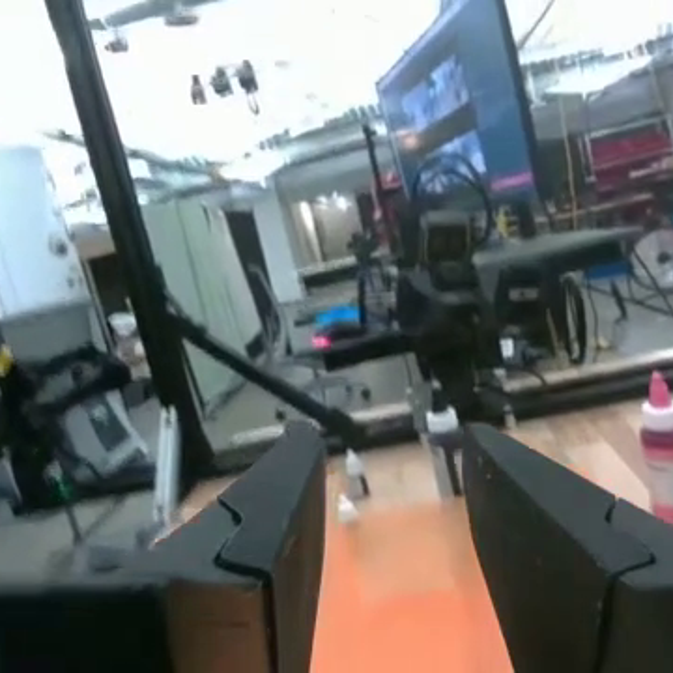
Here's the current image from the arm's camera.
From the fingertips, how far forward (along the gripper axis) is the bottle at column 668, row 451, in centimeters? Leave out the unit. Answer: 29.0
Where does the bottle at column 668, row 451 sit laterally compared with the fingertips, in centimeters? Leave out the unit. Use signs: + is right. Answer: 23.0
The bottle at column 668, row 451 relative to the end effector axis, up/down, as seen from the wrist camera, in centimeters? Leave out the unit. Count down as positive. Answer: 17.5
